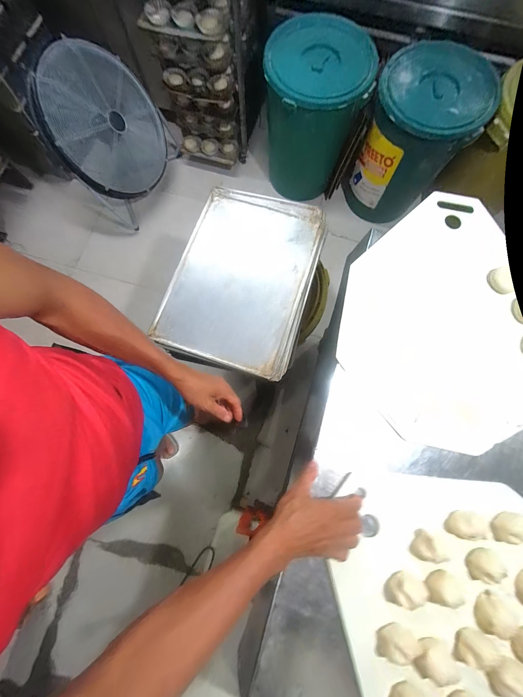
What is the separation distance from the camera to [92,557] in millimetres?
1329

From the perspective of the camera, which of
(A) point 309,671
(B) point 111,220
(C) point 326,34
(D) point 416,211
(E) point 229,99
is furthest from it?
(B) point 111,220

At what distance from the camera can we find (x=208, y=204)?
0.736m

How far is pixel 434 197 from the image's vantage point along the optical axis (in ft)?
1.827

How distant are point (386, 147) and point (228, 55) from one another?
2.578 feet

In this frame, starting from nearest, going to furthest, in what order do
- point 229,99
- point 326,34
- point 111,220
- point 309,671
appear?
1. point 309,671
2. point 326,34
3. point 229,99
4. point 111,220

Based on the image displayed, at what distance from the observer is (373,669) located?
0.380 metres

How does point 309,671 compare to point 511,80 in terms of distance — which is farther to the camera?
point 511,80

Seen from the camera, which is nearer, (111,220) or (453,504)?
(453,504)

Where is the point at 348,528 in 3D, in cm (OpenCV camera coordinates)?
(12.7, 26.3, 37.6)

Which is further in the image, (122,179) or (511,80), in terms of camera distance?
(122,179)

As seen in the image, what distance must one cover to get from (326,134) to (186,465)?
1.682m

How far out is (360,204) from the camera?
1411mm

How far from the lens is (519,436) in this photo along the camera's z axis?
0.465m

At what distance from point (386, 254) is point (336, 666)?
2.343 feet

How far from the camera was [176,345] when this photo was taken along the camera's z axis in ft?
2.121

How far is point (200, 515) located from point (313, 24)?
2142 millimetres

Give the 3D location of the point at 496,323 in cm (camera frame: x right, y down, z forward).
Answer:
(47.0, -4.9, 51.3)

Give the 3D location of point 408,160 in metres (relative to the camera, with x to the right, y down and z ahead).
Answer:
(0.629, -0.804, 1.099)

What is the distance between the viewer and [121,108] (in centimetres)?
118.2

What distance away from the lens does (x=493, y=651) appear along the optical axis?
36.8 cm

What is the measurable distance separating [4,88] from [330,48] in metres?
1.367

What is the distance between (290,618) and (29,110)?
1.954 meters
